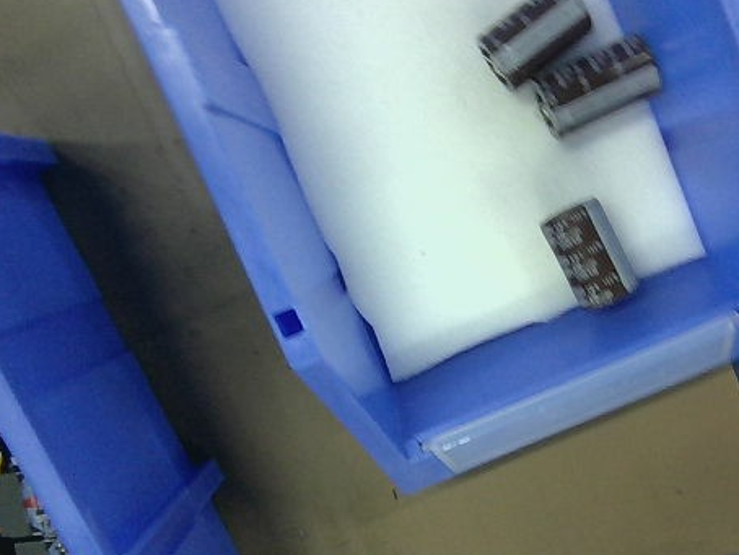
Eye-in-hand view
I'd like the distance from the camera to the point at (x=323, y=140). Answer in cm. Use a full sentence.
The point at (x=323, y=140) has a depth from the camera of 37.9 centimetres.
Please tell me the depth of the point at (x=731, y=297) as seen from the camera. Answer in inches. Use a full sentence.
The point at (x=731, y=297) is at a depth of 13.2 inches.
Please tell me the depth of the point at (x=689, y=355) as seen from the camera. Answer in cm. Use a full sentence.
The camera sees the point at (x=689, y=355) at a depth of 33.6 centimetres.
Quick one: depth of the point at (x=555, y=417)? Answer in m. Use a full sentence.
Looking through the camera, the point at (x=555, y=417) is about 0.347 metres away.
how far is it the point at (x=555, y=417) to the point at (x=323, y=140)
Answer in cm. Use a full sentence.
In the real scene, the point at (x=555, y=417) and the point at (x=323, y=140) are separated by 17.6 centimetres, point to point.
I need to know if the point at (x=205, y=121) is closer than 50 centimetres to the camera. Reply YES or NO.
YES.
